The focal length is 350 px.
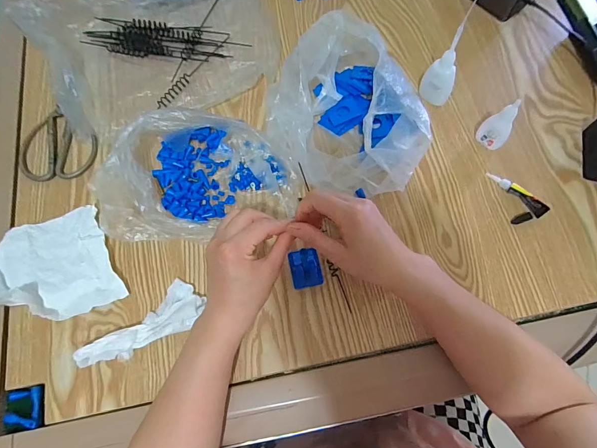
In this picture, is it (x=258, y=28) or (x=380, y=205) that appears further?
(x=258, y=28)

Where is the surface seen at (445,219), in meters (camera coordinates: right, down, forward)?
(0.180, -0.004, 0.421)

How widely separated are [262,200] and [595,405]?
390 mm

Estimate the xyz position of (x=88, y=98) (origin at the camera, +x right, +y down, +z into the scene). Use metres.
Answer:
(-0.291, -0.171, 0.507)

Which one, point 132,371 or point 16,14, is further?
point 16,14

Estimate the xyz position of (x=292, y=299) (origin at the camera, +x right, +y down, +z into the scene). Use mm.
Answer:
(-6, 87, 391)

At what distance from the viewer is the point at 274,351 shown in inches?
14.61

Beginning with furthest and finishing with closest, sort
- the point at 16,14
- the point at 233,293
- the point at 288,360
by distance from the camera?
1. the point at 16,14
2. the point at 288,360
3. the point at 233,293

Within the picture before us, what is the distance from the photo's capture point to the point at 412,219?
1.390 ft

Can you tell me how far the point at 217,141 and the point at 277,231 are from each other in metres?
0.20

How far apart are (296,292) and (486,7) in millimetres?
515

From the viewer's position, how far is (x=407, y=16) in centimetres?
54.2

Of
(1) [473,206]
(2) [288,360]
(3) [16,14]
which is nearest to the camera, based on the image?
(2) [288,360]

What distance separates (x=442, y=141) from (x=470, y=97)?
8.5 cm

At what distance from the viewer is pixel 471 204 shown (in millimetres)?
428

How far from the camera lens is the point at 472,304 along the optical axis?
0.32 metres

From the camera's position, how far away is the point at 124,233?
0.39 m

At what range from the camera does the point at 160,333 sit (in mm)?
367

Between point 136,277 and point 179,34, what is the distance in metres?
0.37

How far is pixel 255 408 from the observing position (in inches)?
14.06

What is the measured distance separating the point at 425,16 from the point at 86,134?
513 millimetres

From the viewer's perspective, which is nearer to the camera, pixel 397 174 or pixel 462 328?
pixel 462 328

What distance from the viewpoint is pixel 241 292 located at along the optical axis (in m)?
0.31
